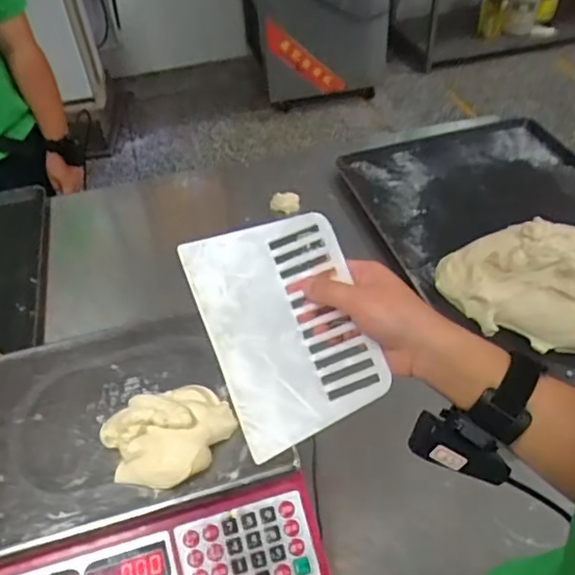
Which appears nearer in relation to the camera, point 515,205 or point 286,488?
point 286,488

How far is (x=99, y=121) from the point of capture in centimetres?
233.9

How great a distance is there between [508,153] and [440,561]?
801mm

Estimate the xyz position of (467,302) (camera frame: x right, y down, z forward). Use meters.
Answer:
(0.239, 0.020, 0.769)

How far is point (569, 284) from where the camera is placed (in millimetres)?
747

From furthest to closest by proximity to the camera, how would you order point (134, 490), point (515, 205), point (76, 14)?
point (76, 14) > point (515, 205) > point (134, 490)

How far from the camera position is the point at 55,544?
0.493 m

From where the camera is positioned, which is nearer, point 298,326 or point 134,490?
point 298,326

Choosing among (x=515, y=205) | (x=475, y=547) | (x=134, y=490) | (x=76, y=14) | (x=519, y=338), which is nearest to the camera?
(x=134, y=490)

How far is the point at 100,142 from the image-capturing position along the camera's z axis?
2325mm

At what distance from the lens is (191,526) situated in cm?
52.4

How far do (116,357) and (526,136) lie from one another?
918 mm

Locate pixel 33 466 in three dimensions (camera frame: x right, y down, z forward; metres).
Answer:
(-0.236, 0.166, 0.539)

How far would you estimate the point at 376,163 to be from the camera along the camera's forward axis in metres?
1.047

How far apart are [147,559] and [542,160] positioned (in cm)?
96.3

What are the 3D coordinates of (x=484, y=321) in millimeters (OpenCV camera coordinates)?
(261, 45, 765)

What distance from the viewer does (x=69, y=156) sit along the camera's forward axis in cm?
122.0

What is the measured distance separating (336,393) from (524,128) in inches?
37.02

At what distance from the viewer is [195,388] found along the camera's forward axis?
0.563 metres

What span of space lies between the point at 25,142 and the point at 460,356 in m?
1.058

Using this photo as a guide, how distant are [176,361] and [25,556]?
0.219 meters

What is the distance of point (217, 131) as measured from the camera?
8.297 ft

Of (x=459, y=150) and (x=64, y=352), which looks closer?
(x=64, y=352)
